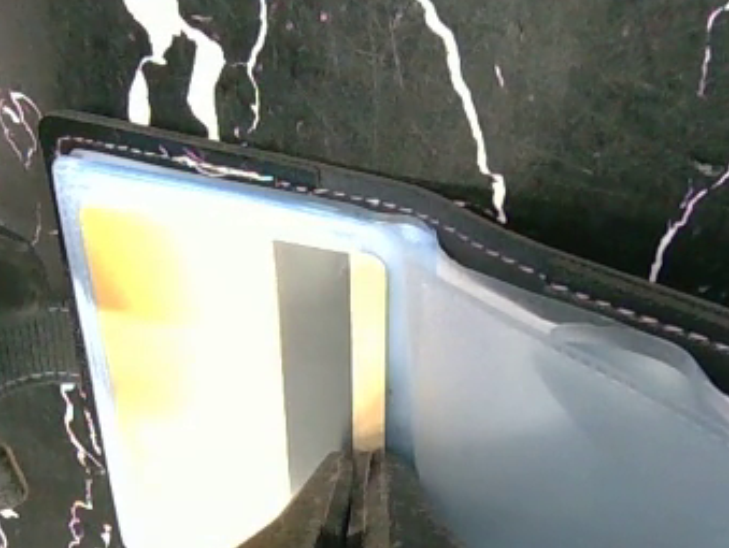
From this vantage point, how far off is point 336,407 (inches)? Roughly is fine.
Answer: About 6in.
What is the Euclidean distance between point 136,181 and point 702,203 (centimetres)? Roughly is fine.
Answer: 9cm or so.
